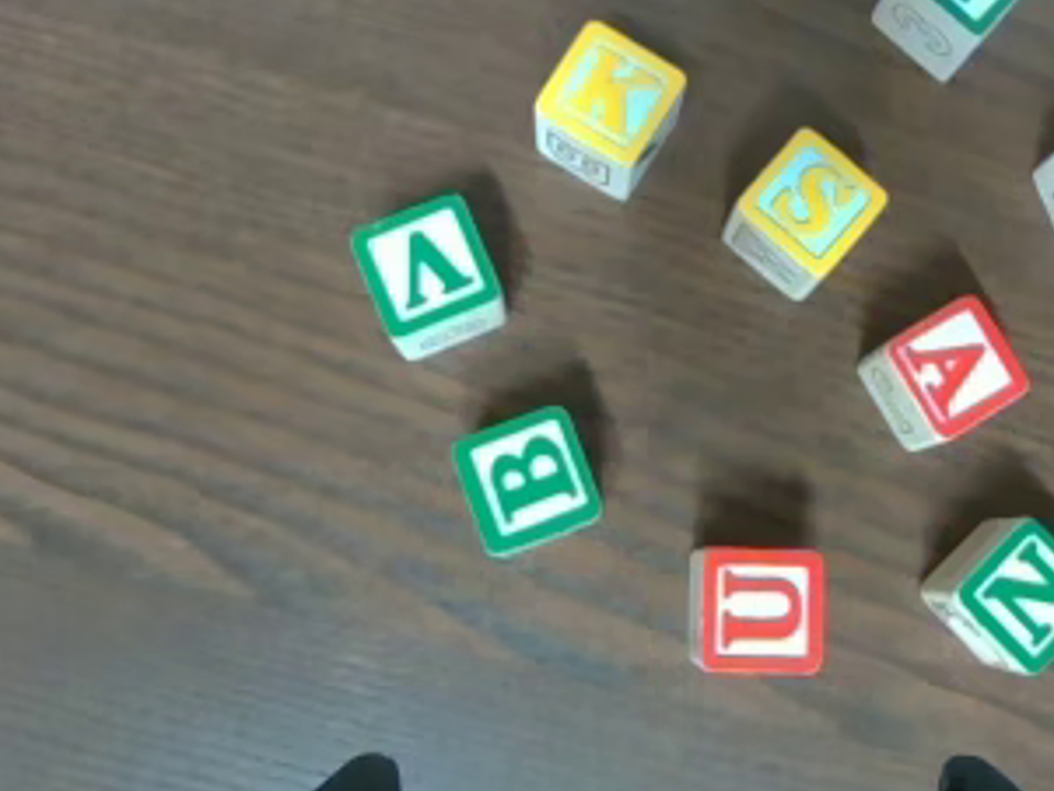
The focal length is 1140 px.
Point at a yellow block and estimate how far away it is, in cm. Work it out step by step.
Pixel: (814, 197)
Edges: (769, 164), (856, 240)
Size in the image = √((856 - 769)² + (240 - 164)²) = 116 px
Actual size ≈ 3.0 cm
Distance = focal length × actual size / size in the image = 1140 × 3.0 / 116 = 29.5 cm
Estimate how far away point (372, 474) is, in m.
0.307
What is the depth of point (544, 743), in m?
0.302
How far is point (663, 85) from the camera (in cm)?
29.5
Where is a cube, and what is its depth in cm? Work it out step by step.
Pixel: (614, 92)
Edges: (571, 169), (644, 49)
Size in the image = √((644 - 571)² + (169 - 49)²) = 140 px
Actual size ≈ 3.6 cm
Distance = focal length × actual size / size in the image = 1140 × 3.6 / 140 = 29.3 cm
